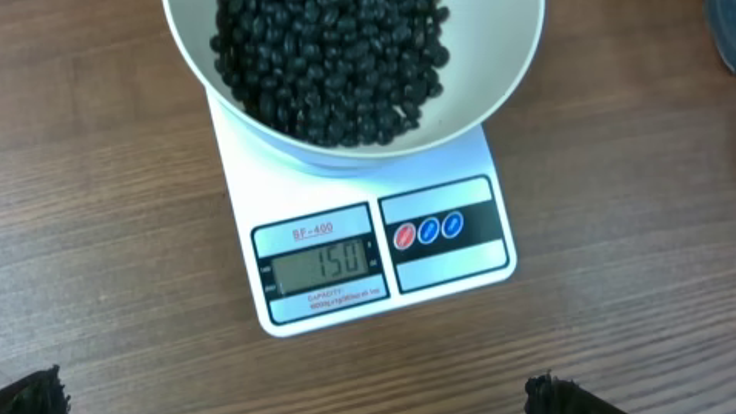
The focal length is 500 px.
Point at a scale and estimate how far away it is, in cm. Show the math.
Position in the image: (378, 240)
Edges: (236, 220), (491, 160)
Size in the image = √((491 - 236)² + (220 - 160)²) = 262 px
Actual size ≈ 15.0 cm
Depth = focal length × actual size / size in the image = 500 × 15.0 / 262 = 28.6 cm
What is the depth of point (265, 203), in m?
0.28
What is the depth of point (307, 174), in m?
0.28
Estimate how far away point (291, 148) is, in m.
0.21
